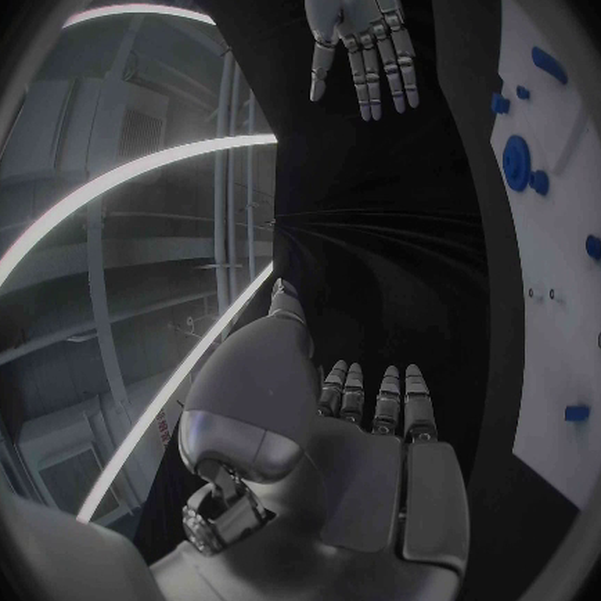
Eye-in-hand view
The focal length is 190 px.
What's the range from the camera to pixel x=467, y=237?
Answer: Approximately 65.6cm
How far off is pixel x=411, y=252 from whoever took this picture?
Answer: Approximately 79.8cm
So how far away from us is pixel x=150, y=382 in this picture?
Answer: Approximately 191.9cm
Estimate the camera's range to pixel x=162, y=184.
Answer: Approximately 179.2cm
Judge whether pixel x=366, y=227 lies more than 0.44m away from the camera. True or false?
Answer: True
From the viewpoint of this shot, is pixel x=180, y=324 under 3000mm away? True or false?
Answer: True
